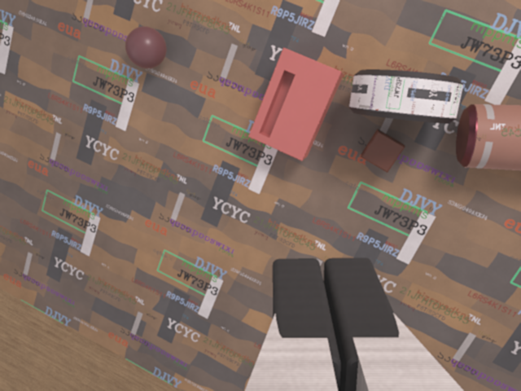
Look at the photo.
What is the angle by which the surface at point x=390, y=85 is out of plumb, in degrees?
72
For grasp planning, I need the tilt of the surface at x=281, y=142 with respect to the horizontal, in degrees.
0
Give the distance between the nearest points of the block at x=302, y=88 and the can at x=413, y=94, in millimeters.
12
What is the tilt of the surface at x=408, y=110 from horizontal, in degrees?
3
